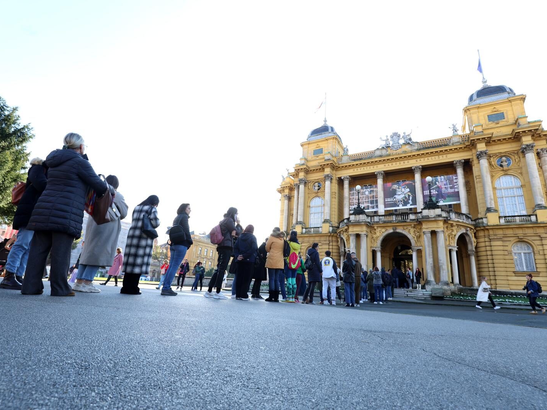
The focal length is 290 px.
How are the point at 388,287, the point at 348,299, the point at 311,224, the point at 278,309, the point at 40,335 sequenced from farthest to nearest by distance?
the point at 311,224 > the point at 388,287 > the point at 348,299 > the point at 278,309 > the point at 40,335

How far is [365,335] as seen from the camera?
9.47ft

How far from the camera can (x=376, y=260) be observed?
2468 cm

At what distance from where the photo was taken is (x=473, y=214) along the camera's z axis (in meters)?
27.4

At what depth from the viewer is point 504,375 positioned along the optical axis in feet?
5.41

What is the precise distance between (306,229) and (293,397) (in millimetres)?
31559

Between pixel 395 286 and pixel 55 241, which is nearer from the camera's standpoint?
pixel 55 241

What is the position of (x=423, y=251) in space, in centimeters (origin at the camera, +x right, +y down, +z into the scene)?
(1156, 356, 2234)

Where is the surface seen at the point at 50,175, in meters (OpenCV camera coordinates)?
(-2.83, -0.37, 3.84)

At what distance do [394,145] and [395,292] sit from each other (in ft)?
58.8

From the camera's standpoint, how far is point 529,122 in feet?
83.2

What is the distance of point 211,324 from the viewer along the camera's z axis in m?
2.81

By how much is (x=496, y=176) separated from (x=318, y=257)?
25838mm

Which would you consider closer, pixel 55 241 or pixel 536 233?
pixel 55 241

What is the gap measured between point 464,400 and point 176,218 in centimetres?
602

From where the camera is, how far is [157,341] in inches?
73.9

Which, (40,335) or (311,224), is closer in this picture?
(40,335)

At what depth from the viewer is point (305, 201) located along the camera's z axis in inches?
1367

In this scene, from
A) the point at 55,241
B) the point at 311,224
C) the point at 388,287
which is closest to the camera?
the point at 55,241

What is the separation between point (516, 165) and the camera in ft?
84.9

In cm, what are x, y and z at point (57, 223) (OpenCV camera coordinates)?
(-261, 22, 366)

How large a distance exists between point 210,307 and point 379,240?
2256 cm

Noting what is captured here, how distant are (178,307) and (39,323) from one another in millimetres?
2077
